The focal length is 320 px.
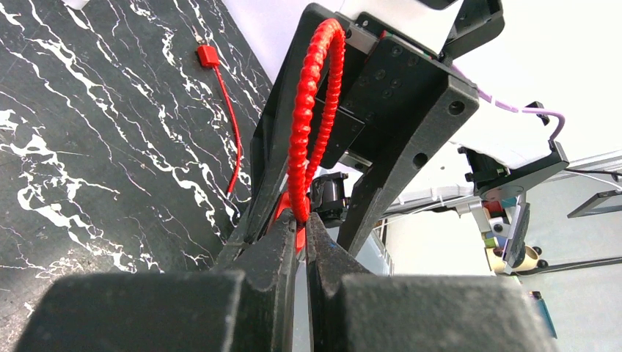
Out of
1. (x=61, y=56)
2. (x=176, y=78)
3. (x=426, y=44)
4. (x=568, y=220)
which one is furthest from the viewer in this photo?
(x=568, y=220)

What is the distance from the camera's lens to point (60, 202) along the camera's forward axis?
307 mm

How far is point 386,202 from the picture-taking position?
0.178 metres

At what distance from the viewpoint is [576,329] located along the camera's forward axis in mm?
2077

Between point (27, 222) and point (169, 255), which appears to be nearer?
point (27, 222)

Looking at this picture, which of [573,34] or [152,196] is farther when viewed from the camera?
[573,34]

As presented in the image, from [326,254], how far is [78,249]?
0.320 m

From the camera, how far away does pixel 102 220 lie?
336 millimetres

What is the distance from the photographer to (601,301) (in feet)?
7.073

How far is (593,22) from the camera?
55.0cm

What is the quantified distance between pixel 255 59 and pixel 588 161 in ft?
2.472

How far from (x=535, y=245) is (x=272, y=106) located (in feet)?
10.706

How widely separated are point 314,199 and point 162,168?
0.256 m

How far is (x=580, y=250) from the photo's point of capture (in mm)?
2481

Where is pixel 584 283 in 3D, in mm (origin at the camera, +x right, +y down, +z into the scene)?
(2037, 762, 2285)

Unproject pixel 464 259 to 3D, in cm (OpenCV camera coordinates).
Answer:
(137.5, 69.1, 271.6)

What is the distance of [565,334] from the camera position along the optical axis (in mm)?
2087
